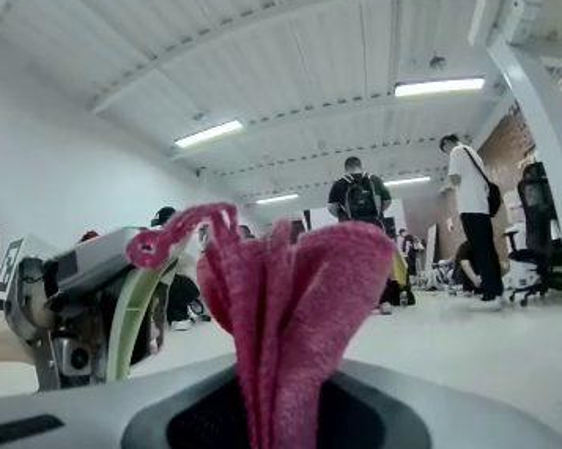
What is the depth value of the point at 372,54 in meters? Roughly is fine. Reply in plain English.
2.5 m.
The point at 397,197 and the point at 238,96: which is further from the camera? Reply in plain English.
The point at 397,197, by depth.
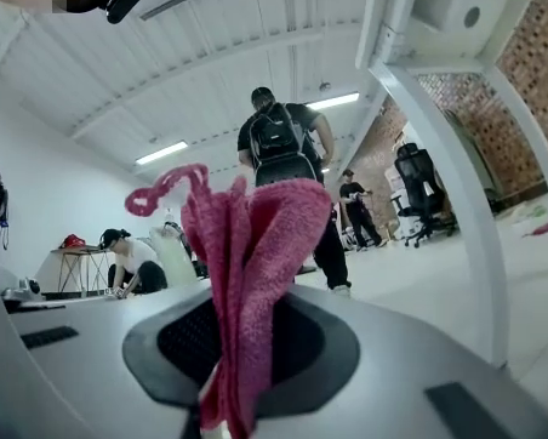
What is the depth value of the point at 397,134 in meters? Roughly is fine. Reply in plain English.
2.9 m.
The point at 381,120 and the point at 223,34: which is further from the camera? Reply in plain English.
The point at 381,120, by depth.
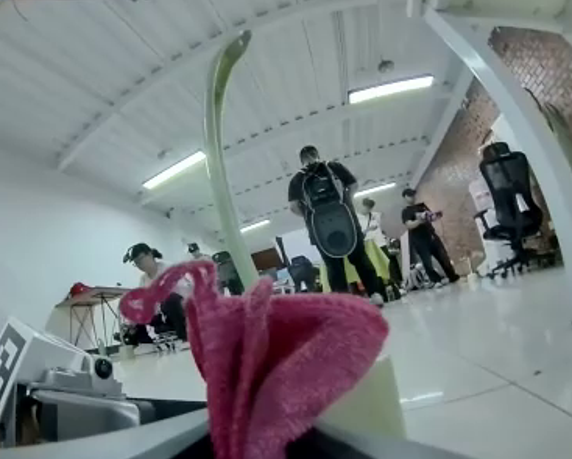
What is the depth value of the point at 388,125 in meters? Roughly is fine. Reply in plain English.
4.3 m.
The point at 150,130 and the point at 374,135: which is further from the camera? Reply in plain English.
The point at 374,135, by depth.
